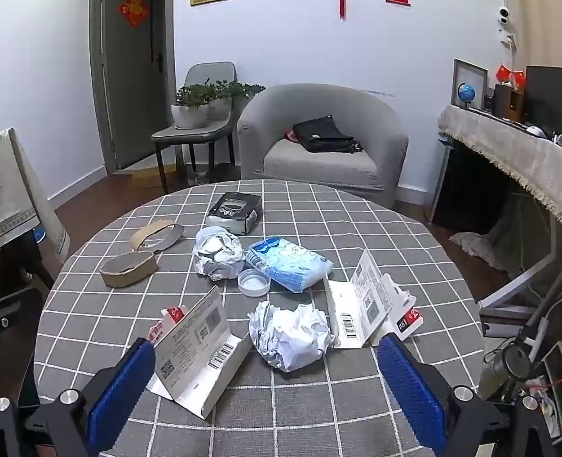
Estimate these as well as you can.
How far is the spot at pixel (211, 109) from me, looking through this camera? (Unit: centimeters) Round it. 146 cm
Say the depth of the spot at pixel (247, 132). (Unit: centimeters) Round it. 106 cm
Are the camera and the spot at pixel (391, 447) more than 8 cm apart? Reply YES or NO. YES
Under 6 cm from the camera, the spot at pixel (417, 449)? Reply YES or NO. NO
Could you estimate how far the spot at pixel (114, 411) is from the camera? (Unit: centimeters) Round it. 6 cm
Camera-to-spot at pixel (107, 280) range? (Unit: centimeters) Round it. 24 cm
The spot at pixel (457, 194) is how far from the camera? (Unit: centimeters) Round it. 131 cm
